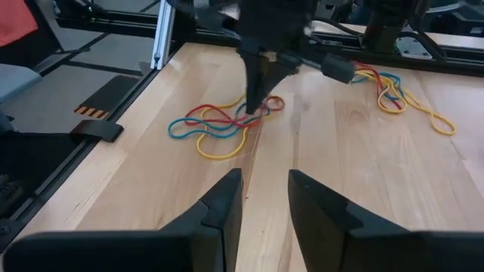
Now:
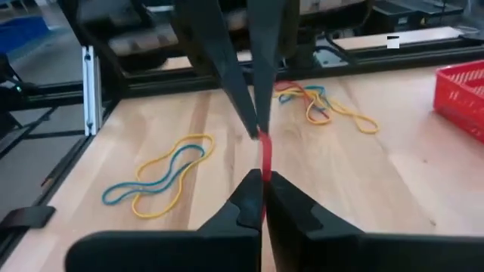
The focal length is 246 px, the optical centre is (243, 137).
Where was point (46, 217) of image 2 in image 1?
[116, 134]
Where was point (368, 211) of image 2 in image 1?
[436, 208]
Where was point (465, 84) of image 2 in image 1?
out of view
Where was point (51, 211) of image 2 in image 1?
[119, 130]
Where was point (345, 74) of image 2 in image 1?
[423, 69]
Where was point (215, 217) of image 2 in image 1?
on the gripper
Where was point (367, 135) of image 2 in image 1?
[441, 135]
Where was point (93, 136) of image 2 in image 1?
[158, 70]
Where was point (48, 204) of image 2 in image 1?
[116, 122]
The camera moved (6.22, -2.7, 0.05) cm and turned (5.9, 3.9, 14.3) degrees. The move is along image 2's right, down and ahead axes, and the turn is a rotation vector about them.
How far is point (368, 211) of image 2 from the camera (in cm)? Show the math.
Same point in image 1: (436, 208)
Lens distortion: small
With the camera's turn undone = (436, 208) rotated by (-5.9, -3.9, -14.3) degrees = (429, 184)
Disparity in x = 429 - 368 = 61 px
Pixels from centre = 429 - 243 = 186 px
Depth = (focal length * move right - pixels from centre * move ahead) / disparity = (246 * 6.22 - 186 * 0.05) / 61 = (1530.12 - 9.3) / 61 = 1520.82 / 61 = 24.9 cm
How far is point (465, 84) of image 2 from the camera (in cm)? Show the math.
Same point in image 1: out of view, so can't triangulate
Depth by eye: about 34.5 cm
